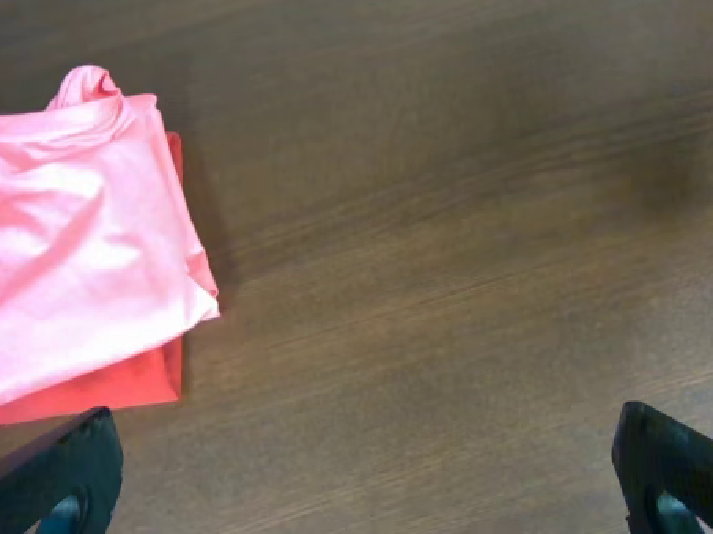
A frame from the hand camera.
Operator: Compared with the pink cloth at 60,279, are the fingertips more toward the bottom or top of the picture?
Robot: Bottom
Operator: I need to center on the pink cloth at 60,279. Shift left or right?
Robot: Left
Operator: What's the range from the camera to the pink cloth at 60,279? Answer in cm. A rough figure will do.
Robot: Approximately 32 centimeters
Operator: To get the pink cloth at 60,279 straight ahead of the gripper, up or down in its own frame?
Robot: Down
